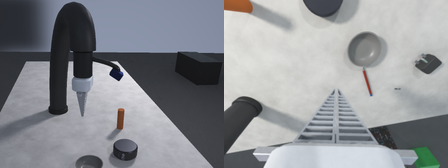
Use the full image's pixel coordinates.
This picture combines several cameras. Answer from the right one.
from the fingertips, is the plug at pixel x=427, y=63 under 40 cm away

Yes.

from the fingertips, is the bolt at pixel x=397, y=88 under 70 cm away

Yes.

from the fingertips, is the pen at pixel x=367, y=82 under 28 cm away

Yes.

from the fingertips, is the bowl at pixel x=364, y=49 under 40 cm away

Yes.

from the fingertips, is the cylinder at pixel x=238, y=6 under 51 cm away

Yes.

